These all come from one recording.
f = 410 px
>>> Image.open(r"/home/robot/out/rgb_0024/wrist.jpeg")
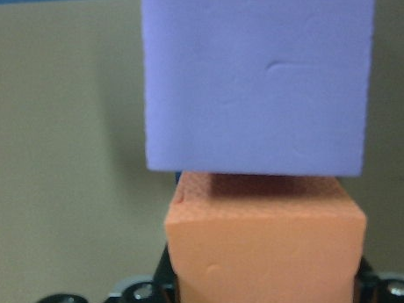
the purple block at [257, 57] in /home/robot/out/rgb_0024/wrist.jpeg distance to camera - 10 centimetres.
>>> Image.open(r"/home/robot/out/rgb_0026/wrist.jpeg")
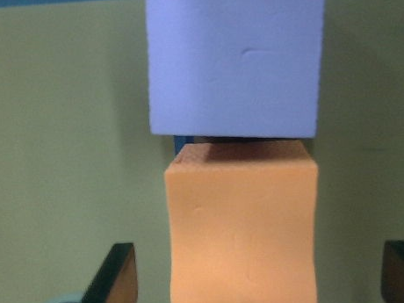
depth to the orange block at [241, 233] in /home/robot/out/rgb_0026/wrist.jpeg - 15 centimetres.
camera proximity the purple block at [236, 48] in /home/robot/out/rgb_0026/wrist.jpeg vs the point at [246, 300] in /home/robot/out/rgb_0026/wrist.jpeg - The purple block at [236, 48] in /home/robot/out/rgb_0026/wrist.jpeg.
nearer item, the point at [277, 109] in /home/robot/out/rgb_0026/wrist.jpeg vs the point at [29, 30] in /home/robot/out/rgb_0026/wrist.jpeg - The point at [277, 109] in /home/robot/out/rgb_0026/wrist.jpeg.
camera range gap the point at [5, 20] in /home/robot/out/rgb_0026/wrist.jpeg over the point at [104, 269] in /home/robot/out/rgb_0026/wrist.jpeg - 8 centimetres.
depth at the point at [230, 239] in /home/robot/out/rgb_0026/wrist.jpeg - 16 centimetres.
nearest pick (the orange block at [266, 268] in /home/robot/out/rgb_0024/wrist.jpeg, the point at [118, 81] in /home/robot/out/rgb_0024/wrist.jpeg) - The orange block at [266, 268] in /home/robot/out/rgb_0024/wrist.jpeg.
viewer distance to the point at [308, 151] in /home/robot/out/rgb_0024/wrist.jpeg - 11 centimetres.
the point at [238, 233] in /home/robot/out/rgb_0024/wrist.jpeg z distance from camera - 12 centimetres.
